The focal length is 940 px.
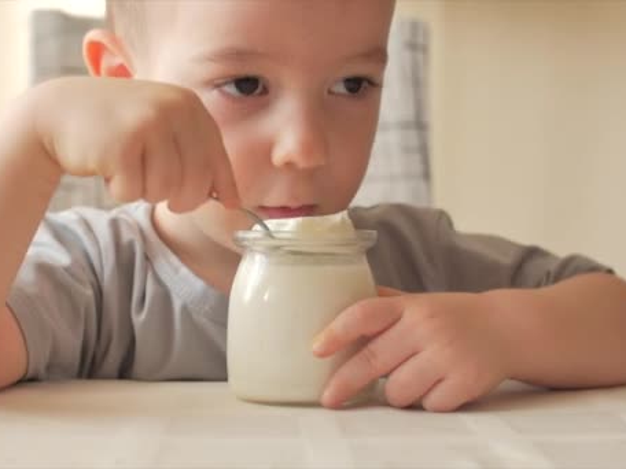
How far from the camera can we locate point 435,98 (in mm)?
1663

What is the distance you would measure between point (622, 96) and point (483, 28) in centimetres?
26

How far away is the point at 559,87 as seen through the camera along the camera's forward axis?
160 cm

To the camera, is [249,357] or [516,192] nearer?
[249,357]

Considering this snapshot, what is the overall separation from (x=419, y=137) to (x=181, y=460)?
94 centimetres

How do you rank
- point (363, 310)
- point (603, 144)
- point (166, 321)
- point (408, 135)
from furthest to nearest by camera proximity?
point (603, 144)
point (408, 135)
point (166, 321)
point (363, 310)

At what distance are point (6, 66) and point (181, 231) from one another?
2.70 ft

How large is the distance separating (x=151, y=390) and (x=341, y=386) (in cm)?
15

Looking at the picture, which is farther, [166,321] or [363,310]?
[166,321]

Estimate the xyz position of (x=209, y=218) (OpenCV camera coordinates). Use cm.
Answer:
(-9, -1, 85)

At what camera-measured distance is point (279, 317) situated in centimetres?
57

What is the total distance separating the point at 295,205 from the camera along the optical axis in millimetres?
778

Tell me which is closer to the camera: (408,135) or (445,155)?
(408,135)

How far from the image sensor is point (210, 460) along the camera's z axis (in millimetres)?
441

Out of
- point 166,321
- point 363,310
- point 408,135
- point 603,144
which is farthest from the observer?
point 603,144

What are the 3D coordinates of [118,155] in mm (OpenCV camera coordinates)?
(-119, -48, 572)

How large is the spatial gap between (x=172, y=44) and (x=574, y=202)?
3.24 ft

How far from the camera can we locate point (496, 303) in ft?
2.23

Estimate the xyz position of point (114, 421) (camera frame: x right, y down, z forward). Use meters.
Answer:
(-0.11, 0.11, 0.53)

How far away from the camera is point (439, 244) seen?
98cm

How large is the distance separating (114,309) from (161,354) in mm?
58

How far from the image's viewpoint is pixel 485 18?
161 cm

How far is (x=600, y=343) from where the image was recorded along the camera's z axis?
0.70 meters
